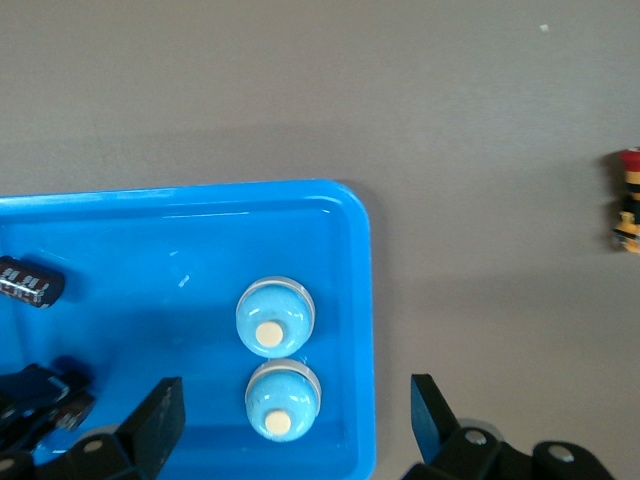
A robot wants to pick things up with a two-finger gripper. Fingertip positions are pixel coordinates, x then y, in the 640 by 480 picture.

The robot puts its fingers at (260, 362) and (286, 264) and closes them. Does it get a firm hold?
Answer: Yes

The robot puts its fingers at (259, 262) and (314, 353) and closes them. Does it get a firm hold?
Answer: Yes

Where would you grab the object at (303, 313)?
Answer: [[228, 295], [324, 333]]

